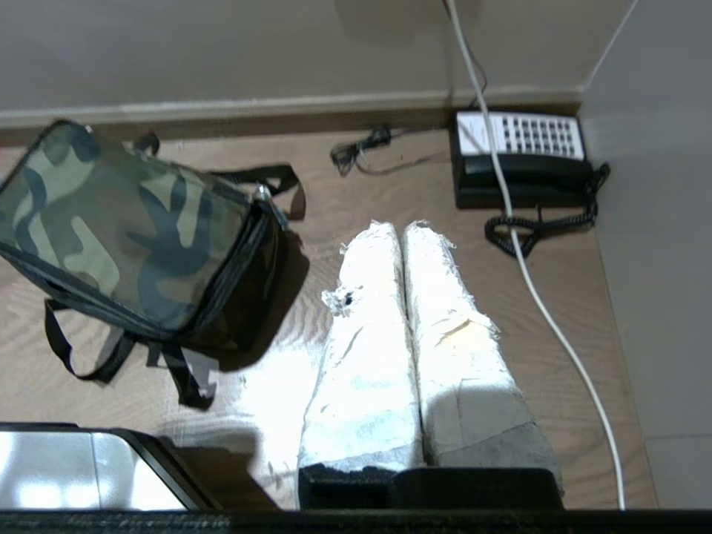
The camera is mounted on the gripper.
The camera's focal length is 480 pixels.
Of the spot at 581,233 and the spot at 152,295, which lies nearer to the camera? The spot at 152,295
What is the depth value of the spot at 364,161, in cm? 79.6 centimeters
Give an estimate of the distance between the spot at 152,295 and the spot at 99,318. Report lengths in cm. 7.6 centimeters
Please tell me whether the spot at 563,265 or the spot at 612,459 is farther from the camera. The spot at 563,265
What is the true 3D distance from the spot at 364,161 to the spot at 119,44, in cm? 38.8 centimeters
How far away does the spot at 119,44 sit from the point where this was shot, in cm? 64.9 centimeters
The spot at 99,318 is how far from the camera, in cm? 55.2 centimeters
